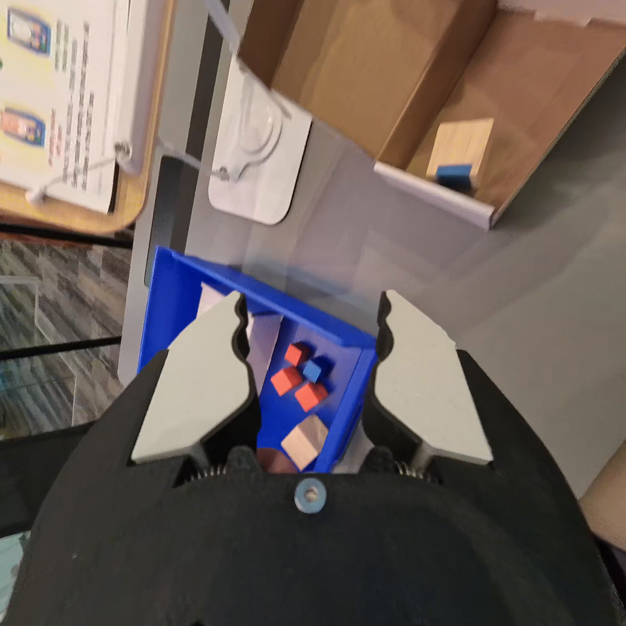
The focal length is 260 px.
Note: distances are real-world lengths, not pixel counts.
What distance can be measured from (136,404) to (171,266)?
1.069 feet

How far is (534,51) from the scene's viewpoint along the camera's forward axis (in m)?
0.208

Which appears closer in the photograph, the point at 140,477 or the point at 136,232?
the point at 140,477

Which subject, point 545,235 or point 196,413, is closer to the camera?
point 196,413

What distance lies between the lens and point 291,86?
0.683ft

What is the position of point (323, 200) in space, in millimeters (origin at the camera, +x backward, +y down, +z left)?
(-316, -136, -13)

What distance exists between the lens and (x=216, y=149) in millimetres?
401

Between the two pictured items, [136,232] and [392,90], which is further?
[136,232]

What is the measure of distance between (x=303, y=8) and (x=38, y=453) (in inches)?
49.46

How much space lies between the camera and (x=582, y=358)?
20.6 cm

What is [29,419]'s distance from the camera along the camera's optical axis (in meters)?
3.651

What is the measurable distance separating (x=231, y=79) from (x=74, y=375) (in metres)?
3.460

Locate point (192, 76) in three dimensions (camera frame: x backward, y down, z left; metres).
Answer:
(-0.426, -0.383, 0.196)

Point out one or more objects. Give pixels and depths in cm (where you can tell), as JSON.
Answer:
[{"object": "blue bin", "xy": [338, 420], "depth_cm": 26.8}, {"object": "clear clip", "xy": [254, 149]}, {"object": "printed sheet", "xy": [67, 101], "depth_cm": 20.4}, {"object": "small blue cube", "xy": [311, 371], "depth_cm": 31.5}, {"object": "wooden cube", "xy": [303, 447], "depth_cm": 30.6}, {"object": "box", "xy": [355, 74], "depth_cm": 20.5}]

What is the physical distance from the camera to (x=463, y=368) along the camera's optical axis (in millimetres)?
81

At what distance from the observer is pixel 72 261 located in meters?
2.545

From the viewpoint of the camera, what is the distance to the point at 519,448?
0.198 ft

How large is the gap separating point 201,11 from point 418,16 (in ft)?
1.347
